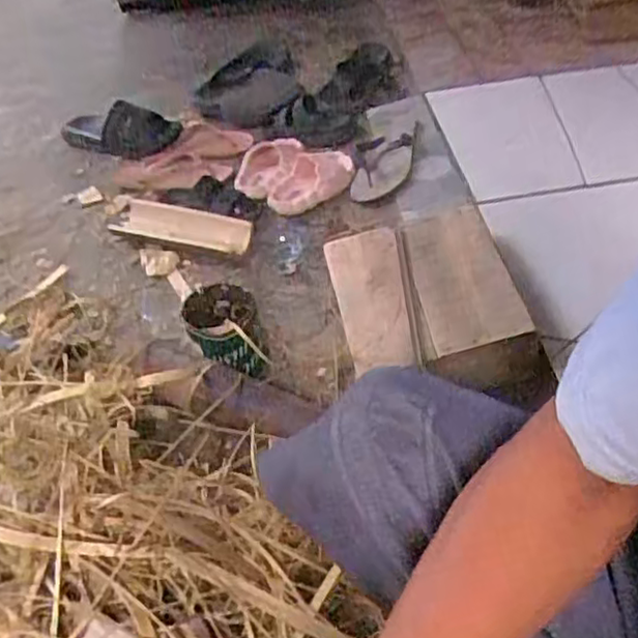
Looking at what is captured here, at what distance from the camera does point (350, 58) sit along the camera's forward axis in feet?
5.307

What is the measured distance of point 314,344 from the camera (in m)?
0.999

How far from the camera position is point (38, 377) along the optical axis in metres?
0.870

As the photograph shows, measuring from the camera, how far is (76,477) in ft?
2.380

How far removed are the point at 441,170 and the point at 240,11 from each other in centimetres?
74.0

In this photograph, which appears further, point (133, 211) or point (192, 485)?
point (133, 211)

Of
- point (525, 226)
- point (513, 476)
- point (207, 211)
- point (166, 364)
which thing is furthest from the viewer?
point (207, 211)

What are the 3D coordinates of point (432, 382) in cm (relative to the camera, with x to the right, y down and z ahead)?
(7.8, 4.4, 47.7)

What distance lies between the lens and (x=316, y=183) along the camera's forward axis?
1.239 meters

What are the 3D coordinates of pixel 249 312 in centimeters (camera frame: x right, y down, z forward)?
(-9.4, -0.7, 98.6)

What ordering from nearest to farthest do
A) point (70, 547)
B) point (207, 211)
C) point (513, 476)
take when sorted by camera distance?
1. point (513, 476)
2. point (70, 547)
3. point (207, 211)

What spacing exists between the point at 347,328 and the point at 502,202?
372 mm

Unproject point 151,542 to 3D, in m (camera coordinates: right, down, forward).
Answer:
(-0.167, 0.225, 0.705)

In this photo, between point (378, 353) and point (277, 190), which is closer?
point (378, 353)

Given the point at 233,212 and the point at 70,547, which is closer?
the point at 70,547

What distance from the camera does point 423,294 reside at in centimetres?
94.5

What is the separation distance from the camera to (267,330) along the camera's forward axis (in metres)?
1.006

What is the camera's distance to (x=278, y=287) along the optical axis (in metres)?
1.135

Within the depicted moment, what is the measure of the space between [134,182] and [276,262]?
1.078 feet

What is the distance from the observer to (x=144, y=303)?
3.507ft

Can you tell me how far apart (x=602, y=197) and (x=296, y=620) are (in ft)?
2.644

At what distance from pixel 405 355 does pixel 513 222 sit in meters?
0.357

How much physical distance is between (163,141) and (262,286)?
429mm
